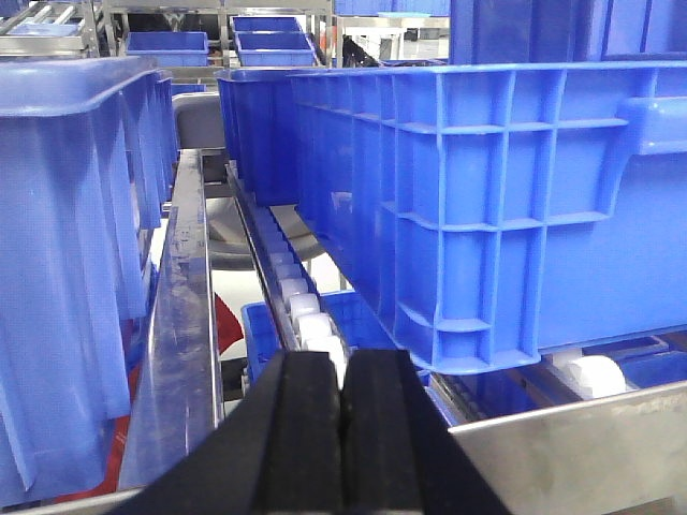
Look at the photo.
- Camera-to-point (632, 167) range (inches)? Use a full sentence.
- From the lens, point (632, 167) is about 11.1in away.
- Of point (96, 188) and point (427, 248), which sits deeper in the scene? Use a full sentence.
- Of point (96, 188) and point (427, 248), the more distant from the viewpoint is point (427, 248).
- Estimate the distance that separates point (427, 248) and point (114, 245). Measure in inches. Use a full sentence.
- The Euclidean distance from point (427, 248) to point (114, 245) measures 6.3in.
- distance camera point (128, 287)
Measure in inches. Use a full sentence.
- In camera coordinates, point (128, 287) has a depth of 12.0in.
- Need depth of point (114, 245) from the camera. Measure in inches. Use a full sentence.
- In this image, the depth of point (114, 245) is roughly 9.7in.
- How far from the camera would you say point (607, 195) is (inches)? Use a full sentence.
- The estimated depth of point (607, 195) from the camera is 11.0in.
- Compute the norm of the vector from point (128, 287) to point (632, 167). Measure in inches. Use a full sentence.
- In the real scene, point (128, 287) and point (632, 167) are separated by 11.1in, point to point.
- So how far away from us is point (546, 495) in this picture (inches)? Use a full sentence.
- From the viewpoint of this photo, point (546, 495) is 9.2in away.
